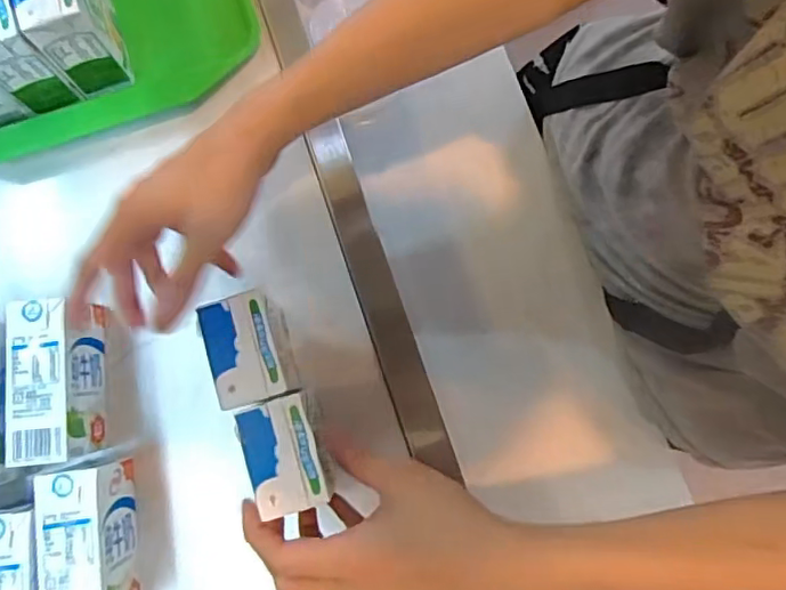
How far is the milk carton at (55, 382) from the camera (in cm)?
45.5
